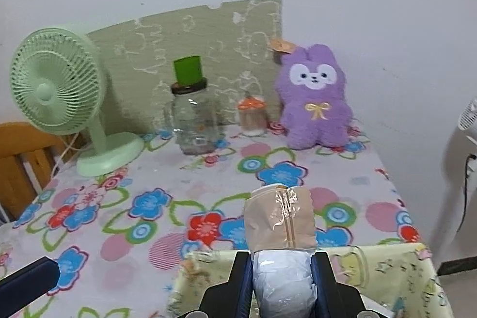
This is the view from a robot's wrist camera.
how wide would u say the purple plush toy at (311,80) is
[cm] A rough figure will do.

Maybe 12 centimeters.

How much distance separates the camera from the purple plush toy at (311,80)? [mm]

The camera is 538 millimeters from the purple plush toy at (311,80).

